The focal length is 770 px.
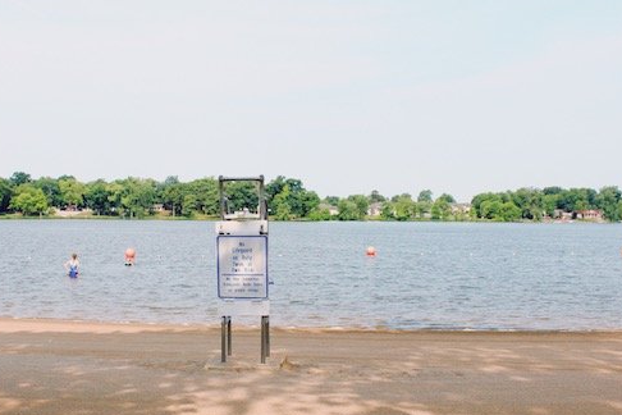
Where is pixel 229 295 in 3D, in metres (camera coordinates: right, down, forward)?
(-1.01, 1.10, 9.64)

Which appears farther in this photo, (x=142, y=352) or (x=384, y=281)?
(x=384, y=281)

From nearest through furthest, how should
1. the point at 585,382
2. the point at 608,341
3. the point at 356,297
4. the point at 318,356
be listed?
the point at 585,382
the point at 318,356
the point at 608,341
the point at 356,297

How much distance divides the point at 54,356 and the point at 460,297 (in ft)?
77.0

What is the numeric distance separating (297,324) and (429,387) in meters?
13.6

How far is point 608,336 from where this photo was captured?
17.3m

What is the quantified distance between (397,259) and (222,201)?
5427 centimetres

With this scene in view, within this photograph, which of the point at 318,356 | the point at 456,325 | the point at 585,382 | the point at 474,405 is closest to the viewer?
the point at 474,405

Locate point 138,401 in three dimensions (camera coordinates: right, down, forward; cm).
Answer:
(-183, 206, 818)

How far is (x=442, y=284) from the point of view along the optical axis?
129 ft

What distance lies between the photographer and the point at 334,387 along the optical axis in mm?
9018

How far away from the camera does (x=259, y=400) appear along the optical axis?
8150mm

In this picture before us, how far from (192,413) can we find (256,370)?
2320mm

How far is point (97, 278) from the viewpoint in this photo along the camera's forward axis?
39.7 m

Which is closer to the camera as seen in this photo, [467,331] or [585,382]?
[585,382]

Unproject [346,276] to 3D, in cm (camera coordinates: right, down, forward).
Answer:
(201, 392, 4419)

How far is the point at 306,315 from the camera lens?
25.3 m

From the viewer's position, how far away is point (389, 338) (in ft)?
51.7

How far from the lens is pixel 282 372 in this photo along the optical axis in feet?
32.8

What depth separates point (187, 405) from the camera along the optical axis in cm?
798

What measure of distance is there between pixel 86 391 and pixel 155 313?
56.9 ft

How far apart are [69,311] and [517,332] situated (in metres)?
14.8
